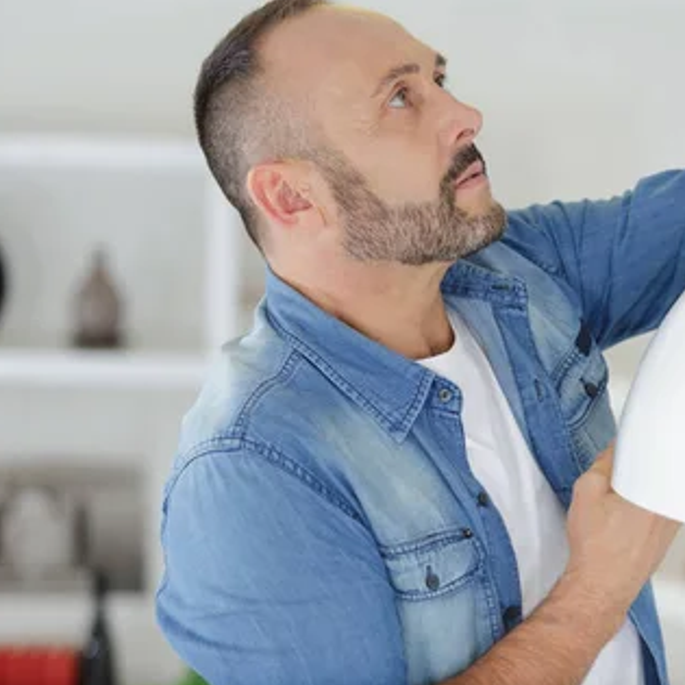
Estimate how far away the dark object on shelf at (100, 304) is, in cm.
347.1
